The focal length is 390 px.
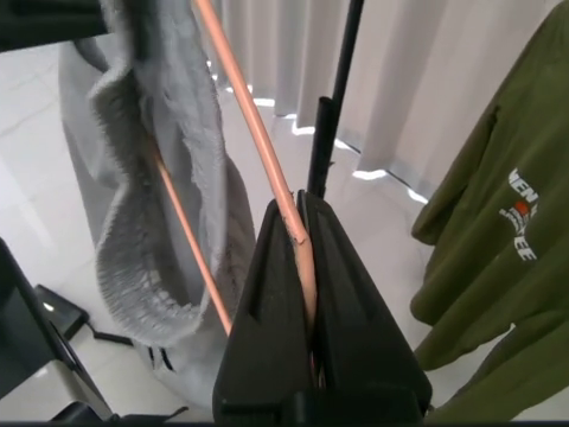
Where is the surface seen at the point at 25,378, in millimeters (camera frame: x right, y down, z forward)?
(-262, 167, 370)

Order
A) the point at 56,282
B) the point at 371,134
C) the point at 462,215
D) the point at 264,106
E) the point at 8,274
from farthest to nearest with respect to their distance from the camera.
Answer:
1. the point at 264,106
2. the point at 371,134
3. the point at 56,282
4. the point at 462,215
5. the point at 8,274

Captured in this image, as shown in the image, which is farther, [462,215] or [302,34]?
[302,34]

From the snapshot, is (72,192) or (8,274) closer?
(8,274)

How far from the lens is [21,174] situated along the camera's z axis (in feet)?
4.985

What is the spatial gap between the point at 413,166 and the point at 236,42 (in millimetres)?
1043

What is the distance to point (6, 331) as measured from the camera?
0.396 m

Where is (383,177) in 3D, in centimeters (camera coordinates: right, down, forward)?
(42.0, -15.6, 166.9)

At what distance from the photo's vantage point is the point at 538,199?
19.28 inches

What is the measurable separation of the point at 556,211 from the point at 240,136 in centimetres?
149.1

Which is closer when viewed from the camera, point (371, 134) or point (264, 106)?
point (371, 134)

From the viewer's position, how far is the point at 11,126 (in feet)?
5.588

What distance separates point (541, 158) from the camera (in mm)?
482

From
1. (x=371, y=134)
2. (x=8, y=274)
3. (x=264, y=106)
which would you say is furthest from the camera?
(x=264, y=106)

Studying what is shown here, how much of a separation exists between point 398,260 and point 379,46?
0.765 m

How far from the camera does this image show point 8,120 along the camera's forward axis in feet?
5.686

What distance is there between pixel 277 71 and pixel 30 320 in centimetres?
159.2

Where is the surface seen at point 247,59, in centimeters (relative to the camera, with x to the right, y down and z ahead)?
(-18.9, -76.6, 190.2)

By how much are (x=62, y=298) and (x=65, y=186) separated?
0.537 meters

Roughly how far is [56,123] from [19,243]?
0.710m

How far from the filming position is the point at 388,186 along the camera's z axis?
1636mm

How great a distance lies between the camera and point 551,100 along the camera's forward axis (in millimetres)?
482

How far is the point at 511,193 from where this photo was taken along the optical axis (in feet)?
1.753
